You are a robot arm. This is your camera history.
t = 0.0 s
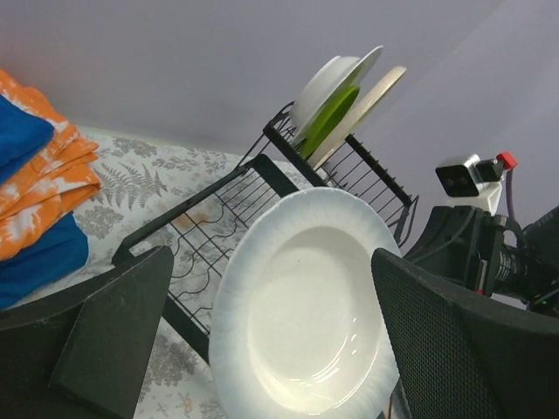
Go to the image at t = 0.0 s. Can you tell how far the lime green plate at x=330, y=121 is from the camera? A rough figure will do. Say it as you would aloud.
Forty-nine centimetres

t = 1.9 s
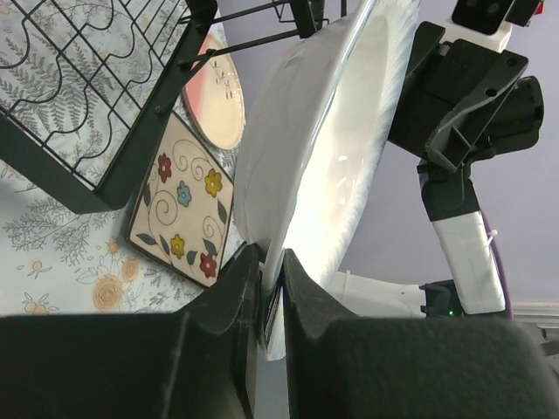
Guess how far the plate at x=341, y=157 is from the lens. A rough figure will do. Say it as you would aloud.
Twenty-five centimetres

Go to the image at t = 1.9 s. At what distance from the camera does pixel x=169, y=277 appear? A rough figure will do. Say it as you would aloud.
Forty-eight centimetres

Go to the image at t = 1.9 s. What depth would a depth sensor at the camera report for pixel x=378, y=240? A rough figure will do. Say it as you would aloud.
Eighty-two centimetres

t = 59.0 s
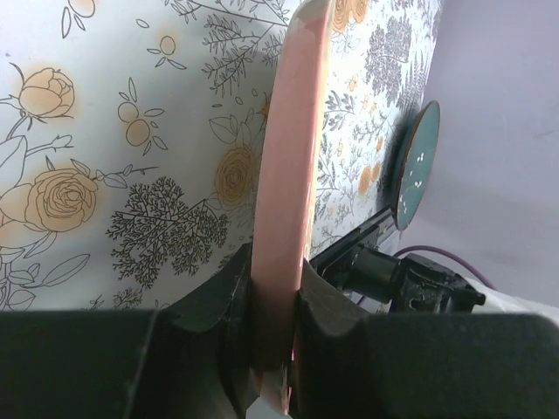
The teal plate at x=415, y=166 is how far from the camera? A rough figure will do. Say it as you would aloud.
Sixty-one centimetres

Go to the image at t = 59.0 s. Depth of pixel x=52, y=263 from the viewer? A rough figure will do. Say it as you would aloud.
Fourteen centimetres

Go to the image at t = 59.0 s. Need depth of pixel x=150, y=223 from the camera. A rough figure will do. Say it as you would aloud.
Seventeen centimetres

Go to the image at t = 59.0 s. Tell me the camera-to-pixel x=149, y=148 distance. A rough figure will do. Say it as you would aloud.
Sixteen centimetres

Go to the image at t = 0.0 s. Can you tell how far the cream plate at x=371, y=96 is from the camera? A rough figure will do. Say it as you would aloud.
Forty-three centimetres

